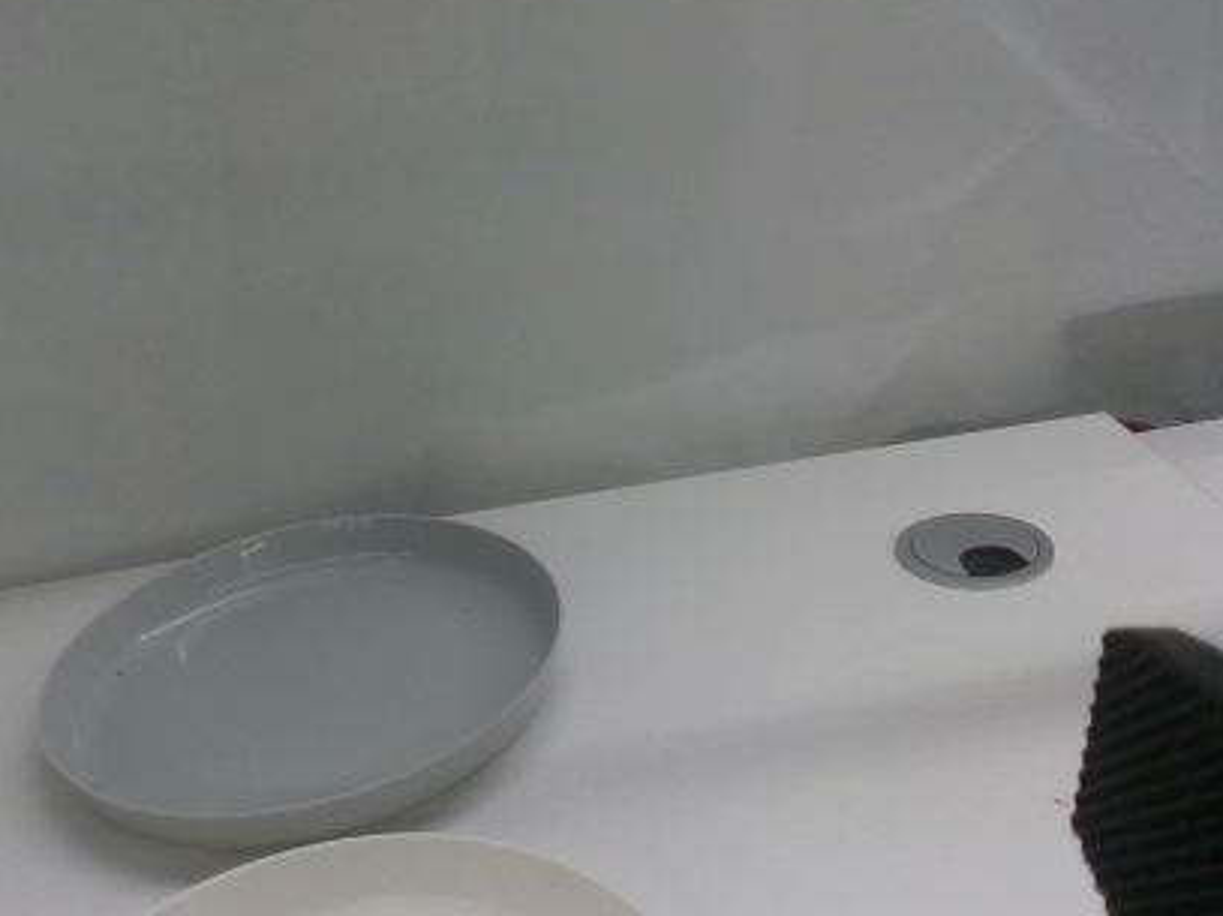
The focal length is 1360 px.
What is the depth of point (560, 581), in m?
0.543
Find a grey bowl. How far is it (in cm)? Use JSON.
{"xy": [304, 671], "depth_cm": 50.3}
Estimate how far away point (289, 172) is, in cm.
57.1
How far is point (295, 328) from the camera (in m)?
0.595
